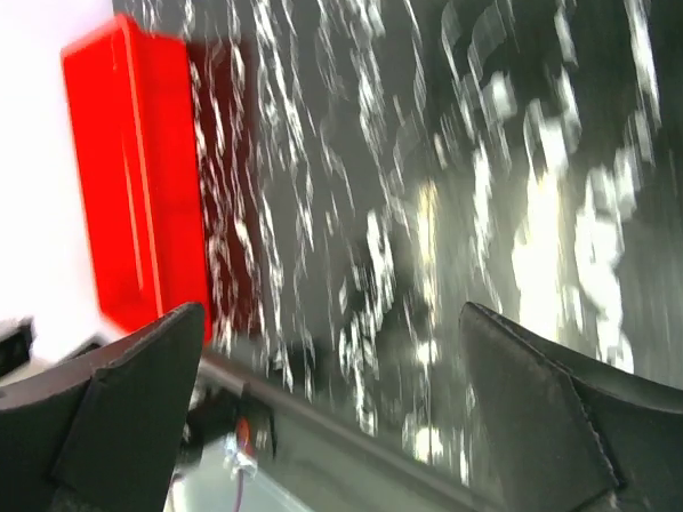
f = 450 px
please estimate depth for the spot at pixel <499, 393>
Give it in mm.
Roughly 116 millimeters

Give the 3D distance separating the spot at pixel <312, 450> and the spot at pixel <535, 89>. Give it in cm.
Roughly 43.2 centimeters

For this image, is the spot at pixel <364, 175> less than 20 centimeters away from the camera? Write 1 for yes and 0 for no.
0

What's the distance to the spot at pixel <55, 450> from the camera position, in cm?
Roughly 7.0 centimeters

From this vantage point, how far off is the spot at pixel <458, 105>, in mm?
Roughly 307 millimeters

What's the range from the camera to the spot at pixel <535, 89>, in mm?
Roughly 270 millimeters

